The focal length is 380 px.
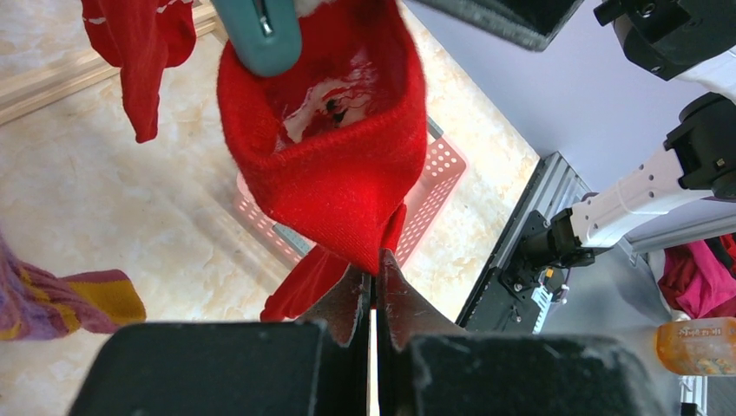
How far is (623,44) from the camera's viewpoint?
7.58 inches

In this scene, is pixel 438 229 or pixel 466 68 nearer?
pixel 438 229

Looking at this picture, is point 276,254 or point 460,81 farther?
point 460,81

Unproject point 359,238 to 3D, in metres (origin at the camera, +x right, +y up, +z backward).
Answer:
(-0.004, -0.009, -0.104)

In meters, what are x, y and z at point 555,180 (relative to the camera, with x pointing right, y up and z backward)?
(0.399, 0.060, -0.823)

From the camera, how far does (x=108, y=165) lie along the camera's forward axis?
403 millimetres

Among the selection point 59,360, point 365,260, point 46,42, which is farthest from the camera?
point 46,42

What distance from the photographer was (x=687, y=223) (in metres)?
0.794

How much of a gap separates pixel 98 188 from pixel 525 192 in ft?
2.373

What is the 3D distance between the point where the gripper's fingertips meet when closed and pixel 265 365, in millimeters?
119

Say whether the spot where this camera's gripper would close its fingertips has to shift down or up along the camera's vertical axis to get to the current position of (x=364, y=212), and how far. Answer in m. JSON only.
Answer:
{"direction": "up", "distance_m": 0.018}

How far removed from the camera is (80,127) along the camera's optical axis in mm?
402

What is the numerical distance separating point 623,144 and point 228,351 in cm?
93.5

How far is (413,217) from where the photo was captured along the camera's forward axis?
569 millimetres

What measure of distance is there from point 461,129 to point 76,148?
59.7cm

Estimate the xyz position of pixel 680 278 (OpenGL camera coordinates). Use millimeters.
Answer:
(666, -154, -806)

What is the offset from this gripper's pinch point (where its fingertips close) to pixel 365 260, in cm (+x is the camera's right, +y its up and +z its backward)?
(-0.2, 0.4, 4.0)

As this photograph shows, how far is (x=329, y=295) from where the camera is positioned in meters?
0.094

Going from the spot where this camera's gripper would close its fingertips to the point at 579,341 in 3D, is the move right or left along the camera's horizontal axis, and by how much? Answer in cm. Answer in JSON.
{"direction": "right", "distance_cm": 1.8}

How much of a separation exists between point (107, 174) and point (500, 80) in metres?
0.776

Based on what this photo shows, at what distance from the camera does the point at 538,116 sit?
0.852m

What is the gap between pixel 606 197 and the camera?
498 millimetres

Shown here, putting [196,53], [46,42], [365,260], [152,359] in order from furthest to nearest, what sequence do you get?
[196,53] > [46,42] > [365,260] > [152,359]

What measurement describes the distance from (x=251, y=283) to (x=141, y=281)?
110 millimetres

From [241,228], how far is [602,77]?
0.726 metres

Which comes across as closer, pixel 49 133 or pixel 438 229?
pixel 49 133

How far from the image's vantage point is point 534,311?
2.098 feet
